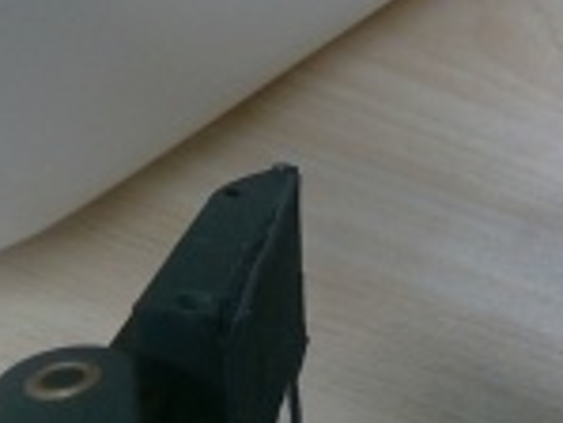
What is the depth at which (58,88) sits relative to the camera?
12.3 centimetres

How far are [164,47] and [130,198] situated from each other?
36mm

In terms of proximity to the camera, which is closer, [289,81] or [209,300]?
[209,300]

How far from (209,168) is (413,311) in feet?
0.153

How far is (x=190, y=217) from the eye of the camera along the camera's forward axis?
0.152m

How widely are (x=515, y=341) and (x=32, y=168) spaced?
81mm

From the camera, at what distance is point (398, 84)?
157 mm

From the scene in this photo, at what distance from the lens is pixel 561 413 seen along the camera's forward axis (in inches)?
4.93

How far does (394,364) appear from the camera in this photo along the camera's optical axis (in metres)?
0.134

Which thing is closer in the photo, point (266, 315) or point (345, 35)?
point (266, 315)

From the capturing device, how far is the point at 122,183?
156 millimetres

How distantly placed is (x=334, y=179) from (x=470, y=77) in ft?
0.110

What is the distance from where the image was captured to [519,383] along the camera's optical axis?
128 mm

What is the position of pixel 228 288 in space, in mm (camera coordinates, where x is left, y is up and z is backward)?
(4, -7, -76)

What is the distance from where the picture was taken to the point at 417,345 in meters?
0.134

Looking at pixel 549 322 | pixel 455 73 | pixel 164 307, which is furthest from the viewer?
pixel 455 73

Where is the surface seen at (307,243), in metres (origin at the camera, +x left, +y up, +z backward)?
(-0.005, -0.006, -0.145)

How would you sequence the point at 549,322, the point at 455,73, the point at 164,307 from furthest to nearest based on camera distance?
the point at 455,73, the point at 549,322, the point at 164,307

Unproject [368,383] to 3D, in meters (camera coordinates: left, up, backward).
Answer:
(-0.014, -0.028, -0.133)

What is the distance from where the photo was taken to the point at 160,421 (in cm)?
7.6

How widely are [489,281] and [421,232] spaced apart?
0.015 metres

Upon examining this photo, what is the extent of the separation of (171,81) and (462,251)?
0.056m
